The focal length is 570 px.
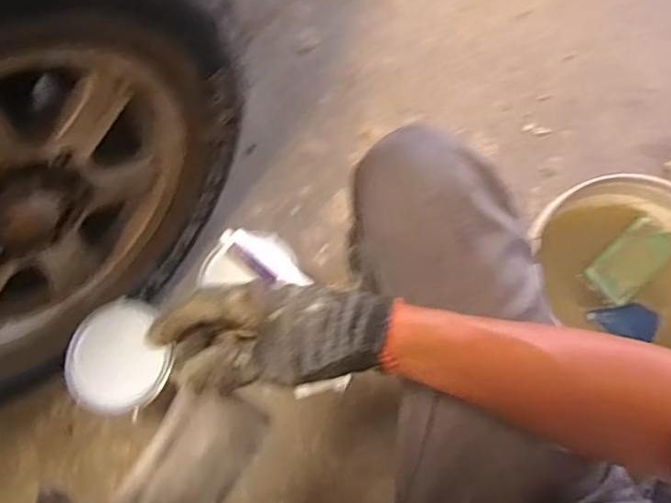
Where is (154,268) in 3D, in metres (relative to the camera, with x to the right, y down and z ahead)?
(-0.269, 0.025, 0.851)

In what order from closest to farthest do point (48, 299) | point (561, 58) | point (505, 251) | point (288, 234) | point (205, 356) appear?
point (205, 356) → point (505, 251) → point (48, 299) → point (288, 234) → point (561, 58)

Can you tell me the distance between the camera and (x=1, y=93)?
536mm

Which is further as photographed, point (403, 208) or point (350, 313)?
point (403, 208)

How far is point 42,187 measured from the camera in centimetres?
63.6

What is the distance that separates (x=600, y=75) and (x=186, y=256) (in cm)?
81.7

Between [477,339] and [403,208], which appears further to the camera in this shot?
[403,208]

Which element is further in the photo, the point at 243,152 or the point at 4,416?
the point at 243,152

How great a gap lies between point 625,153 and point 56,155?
2.955 feet

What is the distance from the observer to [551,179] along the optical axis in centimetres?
99.3

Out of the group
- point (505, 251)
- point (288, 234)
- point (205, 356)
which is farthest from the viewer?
point (288, 234)

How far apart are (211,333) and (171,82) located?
387 millimetres

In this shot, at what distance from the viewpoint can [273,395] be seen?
2.745ft

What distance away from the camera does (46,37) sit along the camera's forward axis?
1.697ft

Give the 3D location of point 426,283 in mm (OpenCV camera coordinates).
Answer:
(72, 25, 455)

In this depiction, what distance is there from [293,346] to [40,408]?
627mm

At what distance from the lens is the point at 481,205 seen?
0.46 m

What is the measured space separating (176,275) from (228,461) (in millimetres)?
549

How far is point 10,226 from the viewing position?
2.050ft

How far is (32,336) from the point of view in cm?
74.9

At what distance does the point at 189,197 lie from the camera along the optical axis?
0.83 meters

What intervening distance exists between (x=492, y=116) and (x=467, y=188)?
64.6cm

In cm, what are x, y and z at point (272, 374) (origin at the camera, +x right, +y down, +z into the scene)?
(-3.8, 7.4, 34.2)
